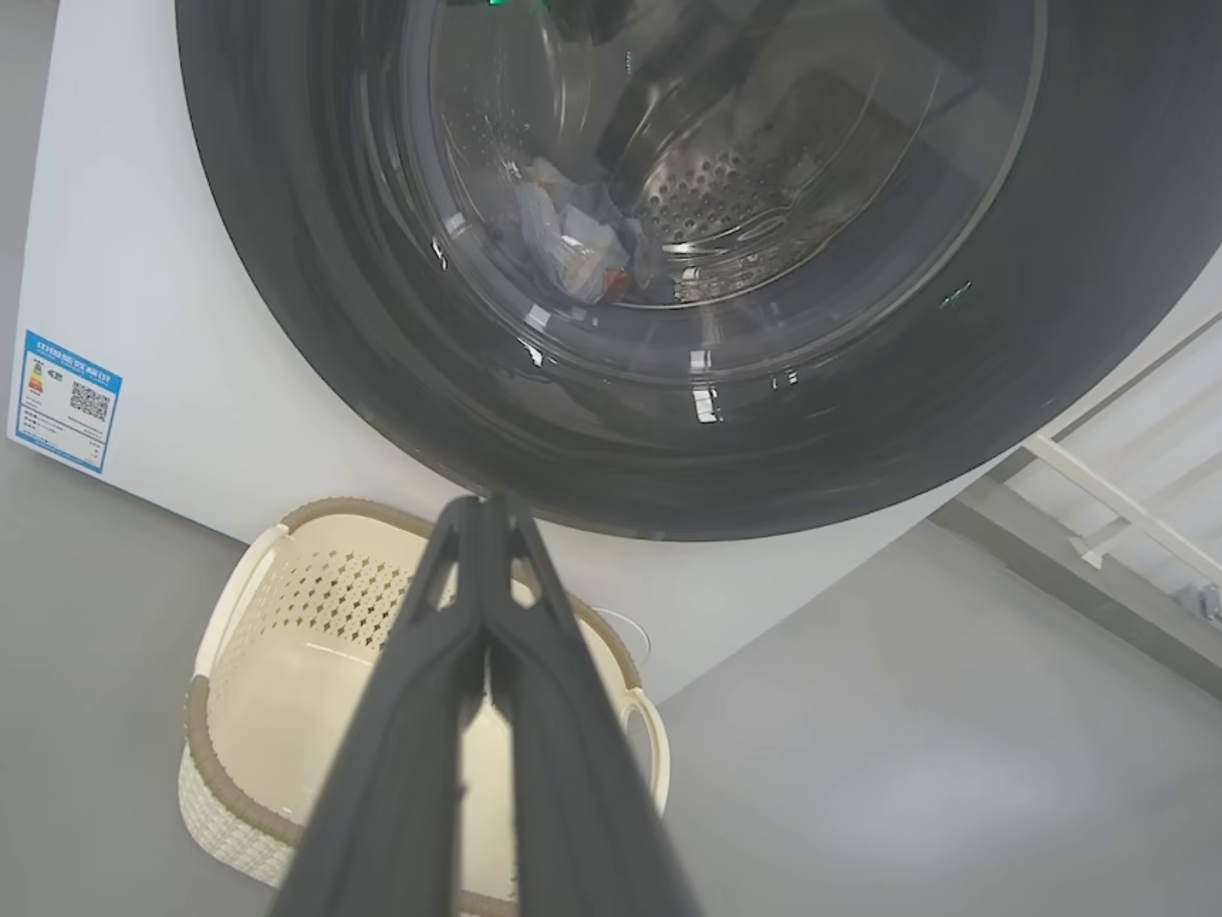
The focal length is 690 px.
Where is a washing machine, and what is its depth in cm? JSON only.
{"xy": [597, 282], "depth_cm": 43.7}
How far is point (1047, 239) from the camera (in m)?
0.327
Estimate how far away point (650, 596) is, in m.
0.558
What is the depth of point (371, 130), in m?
0.344
